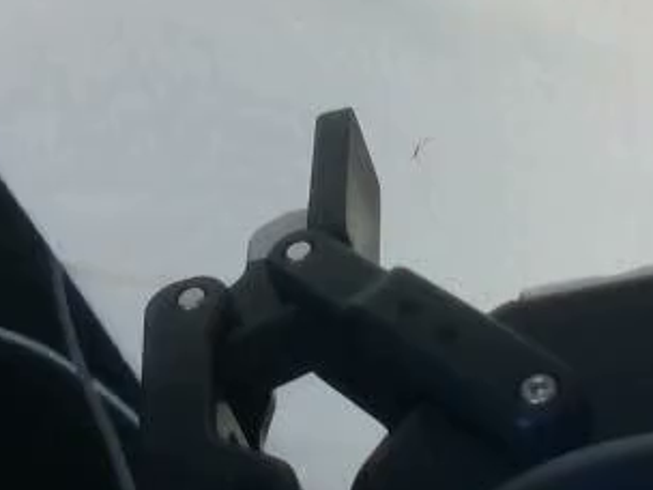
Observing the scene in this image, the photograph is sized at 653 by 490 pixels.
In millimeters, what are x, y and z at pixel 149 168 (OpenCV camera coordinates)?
(-98, -42, 737)

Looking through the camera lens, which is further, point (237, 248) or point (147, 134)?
point (237, 248)

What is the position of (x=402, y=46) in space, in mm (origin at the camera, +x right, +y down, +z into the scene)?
(39, -101, 662)

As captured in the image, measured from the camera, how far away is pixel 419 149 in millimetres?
714

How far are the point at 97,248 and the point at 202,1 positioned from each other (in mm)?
200

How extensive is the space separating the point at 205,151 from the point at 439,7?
0.524ft

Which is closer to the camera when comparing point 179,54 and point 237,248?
point 179,54

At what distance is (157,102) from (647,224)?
28.6 centimetres

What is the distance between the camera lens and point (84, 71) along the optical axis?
687 millimetres

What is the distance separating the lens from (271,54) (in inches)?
26.41

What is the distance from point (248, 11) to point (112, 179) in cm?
14.6

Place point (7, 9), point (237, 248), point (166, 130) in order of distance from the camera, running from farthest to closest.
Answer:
point (237, 248) > point (166, 130) > point (7, 9)

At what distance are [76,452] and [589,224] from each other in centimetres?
121.0

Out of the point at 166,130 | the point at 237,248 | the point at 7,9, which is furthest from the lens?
the point at 237,248

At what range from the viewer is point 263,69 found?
0.678 metres

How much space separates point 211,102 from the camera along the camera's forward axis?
2.284 ft

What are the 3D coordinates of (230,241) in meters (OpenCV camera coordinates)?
(-0.056, -0.002, 0.775)

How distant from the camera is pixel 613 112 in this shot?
2.255 ft

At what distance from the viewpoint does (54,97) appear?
70.2 cm

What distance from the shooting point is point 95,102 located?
70.1 cm

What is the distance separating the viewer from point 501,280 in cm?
78.9

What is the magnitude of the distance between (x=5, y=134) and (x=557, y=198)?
0.307 metres
